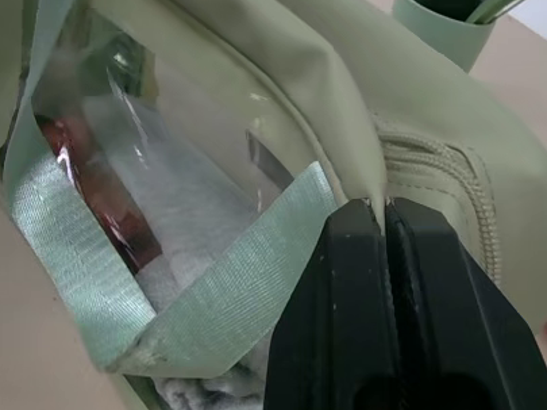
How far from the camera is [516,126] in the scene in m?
0.128

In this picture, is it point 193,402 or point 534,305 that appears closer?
point 534,305

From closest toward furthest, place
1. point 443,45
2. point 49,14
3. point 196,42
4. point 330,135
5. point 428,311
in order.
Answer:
1. point 428,311
2. point 330,135
3. point 196,42
4. point 49,14
5. point 443,45

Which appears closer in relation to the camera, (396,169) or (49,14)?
(396,169)

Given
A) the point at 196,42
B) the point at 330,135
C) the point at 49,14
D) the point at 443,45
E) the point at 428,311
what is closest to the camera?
the point at 428,311

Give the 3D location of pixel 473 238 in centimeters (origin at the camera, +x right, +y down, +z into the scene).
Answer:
(4.5, 0.8, 11.7)

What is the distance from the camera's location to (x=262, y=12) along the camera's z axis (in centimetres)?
12.8

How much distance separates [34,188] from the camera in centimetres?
21.6

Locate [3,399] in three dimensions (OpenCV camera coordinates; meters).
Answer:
(-0.098, 0.071, 0.211)

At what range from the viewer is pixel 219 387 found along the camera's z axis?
20.6cm

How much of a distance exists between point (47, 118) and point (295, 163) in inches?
5.70

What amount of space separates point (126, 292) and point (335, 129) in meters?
0.114

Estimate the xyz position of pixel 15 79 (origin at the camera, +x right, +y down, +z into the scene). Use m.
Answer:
(-0.105, -0.052, 0.225)

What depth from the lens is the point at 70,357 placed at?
22.7cm

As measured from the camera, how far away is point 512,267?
12.6cm

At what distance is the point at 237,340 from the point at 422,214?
0.067 metres

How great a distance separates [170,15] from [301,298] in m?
0.105

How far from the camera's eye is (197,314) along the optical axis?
0.136 m

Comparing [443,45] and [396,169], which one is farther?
[443,45]

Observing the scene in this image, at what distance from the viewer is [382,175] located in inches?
4.06

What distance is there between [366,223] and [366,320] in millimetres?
21

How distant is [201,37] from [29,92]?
10.1 centimetres

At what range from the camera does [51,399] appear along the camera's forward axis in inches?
8.41
